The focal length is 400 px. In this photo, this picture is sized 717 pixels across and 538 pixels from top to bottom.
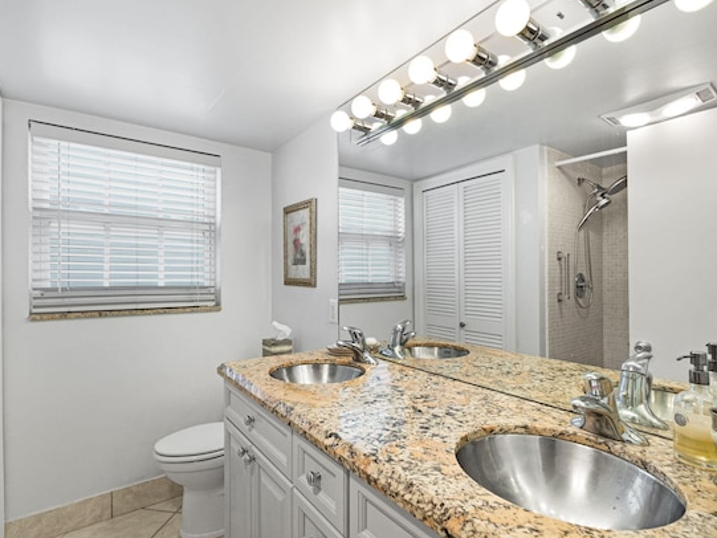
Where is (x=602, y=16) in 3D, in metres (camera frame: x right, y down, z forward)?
(0.69, -0.71, 1.16)

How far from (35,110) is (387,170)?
6.23 feet

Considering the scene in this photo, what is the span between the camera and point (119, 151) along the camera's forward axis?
92.4 inches

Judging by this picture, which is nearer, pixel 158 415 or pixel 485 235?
pixel 485 235

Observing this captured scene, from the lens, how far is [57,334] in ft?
6.94

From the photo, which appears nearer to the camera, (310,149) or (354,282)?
(354,282)

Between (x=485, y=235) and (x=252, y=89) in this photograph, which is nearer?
(x=485, y=235)

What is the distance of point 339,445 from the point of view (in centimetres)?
92

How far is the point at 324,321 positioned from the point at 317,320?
8 centimetres

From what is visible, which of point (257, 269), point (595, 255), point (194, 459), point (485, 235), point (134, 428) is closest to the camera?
point (595, 255)

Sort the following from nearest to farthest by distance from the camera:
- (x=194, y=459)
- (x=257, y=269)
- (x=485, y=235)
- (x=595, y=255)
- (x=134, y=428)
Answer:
(x=595, y=255)
(x=485, y=235)
(x=194, y=459)
(x=134, y=428)
(x=257, y=269)

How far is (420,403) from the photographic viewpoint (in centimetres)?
119

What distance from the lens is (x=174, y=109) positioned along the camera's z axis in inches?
86.1

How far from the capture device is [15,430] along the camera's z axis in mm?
1977

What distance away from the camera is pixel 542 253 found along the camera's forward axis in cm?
124

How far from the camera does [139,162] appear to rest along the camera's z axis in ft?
7.92

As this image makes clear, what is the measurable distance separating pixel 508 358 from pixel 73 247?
2.31 metres

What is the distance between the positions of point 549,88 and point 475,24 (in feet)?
1.33

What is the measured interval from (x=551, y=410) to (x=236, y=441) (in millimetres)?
1201

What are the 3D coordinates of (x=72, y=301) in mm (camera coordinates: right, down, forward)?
(-1601, 184, 2180)

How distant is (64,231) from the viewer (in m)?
2.17

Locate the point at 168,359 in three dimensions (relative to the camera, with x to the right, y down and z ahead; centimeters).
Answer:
(-119, 57, 244)

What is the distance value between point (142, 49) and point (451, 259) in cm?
150
